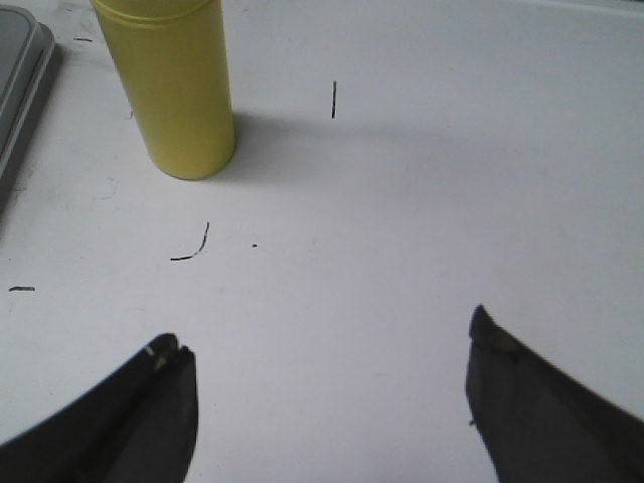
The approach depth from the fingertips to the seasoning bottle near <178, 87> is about 19.0 centimeters.
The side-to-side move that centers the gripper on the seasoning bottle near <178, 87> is 8.3 centimeters to the left.
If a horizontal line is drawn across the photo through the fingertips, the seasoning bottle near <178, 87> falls above it.
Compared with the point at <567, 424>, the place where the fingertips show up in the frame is higher.
